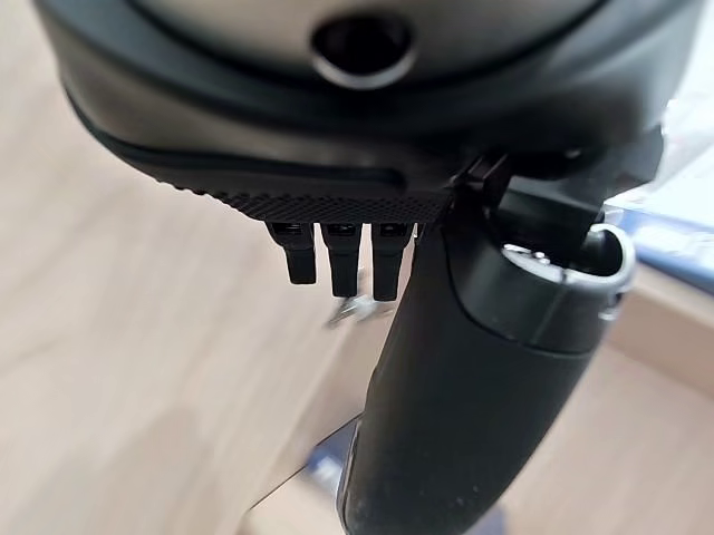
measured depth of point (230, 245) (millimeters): 223
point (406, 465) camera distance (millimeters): 84
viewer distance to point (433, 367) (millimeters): 69
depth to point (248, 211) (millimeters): 82
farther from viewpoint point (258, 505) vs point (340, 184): point (258, 505)
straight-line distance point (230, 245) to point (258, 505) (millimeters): 320
